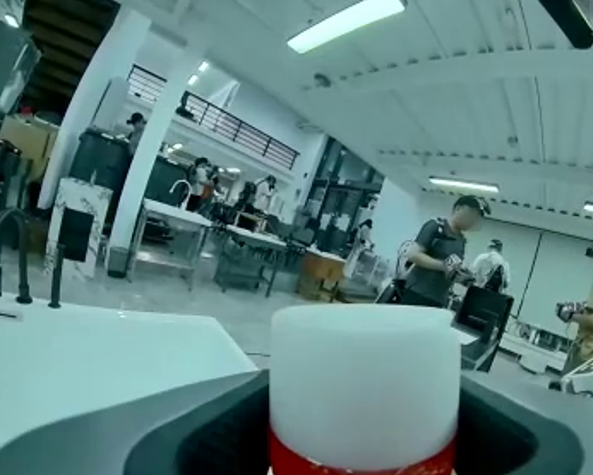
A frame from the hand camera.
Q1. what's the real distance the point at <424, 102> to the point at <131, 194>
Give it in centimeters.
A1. 334.1 cm.

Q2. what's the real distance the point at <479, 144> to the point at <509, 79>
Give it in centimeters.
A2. 137.3 cm.

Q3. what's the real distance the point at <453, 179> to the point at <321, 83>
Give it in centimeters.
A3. 264.8 cm.

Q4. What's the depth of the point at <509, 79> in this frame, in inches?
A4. 62.2 in.

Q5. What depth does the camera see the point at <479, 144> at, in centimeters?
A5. 280.8 cm.

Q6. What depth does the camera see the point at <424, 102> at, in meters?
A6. 2.571 m.

